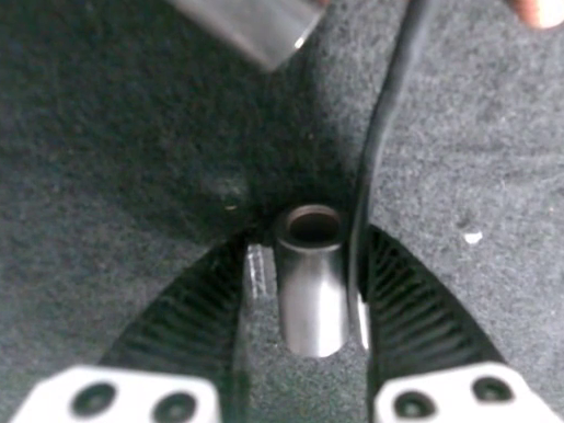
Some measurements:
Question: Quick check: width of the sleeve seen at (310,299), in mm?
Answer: 17 mm, roughly.

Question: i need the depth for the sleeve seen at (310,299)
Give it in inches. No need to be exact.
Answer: That's 5 in.

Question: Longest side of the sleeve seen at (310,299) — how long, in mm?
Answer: Best guess, 41 mm.

